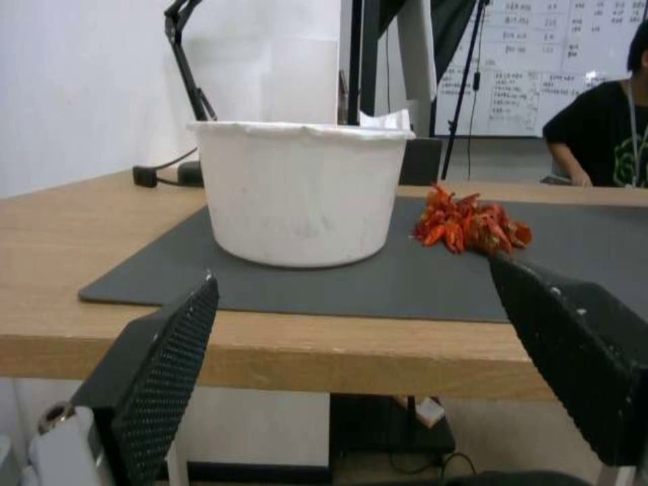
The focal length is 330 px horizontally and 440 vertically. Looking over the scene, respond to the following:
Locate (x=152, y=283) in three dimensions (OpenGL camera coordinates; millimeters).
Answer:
(-131, -20, -253)

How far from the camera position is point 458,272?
11.61 inches

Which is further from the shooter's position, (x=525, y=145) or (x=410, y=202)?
(x=525, y=145)

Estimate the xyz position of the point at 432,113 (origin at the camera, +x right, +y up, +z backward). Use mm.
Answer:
(820, 760, -2444)

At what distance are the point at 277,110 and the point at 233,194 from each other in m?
0.518

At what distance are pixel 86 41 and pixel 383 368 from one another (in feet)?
3.003

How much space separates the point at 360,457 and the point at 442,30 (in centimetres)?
122.7

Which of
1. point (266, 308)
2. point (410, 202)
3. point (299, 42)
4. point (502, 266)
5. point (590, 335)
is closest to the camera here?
point (590, 335)

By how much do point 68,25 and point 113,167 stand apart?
251 millimetres

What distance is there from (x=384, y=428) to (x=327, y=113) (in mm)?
878

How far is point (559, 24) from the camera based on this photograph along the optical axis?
2278 mm

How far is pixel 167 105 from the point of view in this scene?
31.18 inches

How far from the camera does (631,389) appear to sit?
0.216 ft

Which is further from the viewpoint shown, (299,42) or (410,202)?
(299,42)

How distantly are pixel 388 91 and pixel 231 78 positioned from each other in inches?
80.95

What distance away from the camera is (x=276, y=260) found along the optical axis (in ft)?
0.920

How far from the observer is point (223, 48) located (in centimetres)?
76.2

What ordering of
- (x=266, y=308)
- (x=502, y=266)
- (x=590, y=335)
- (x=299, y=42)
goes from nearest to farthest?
(x=590, y=335) < (x=502, y=266) < (x=266, y=308) < (x=299, y=42)

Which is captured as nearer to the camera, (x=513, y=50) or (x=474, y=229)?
(x=474, y=229)

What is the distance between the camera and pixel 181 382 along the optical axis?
0.095m

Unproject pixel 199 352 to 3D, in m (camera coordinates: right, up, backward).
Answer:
(-0.040, -0.025, -0.107)

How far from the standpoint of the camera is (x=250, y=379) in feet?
0.637

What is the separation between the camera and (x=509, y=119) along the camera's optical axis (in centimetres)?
246.9
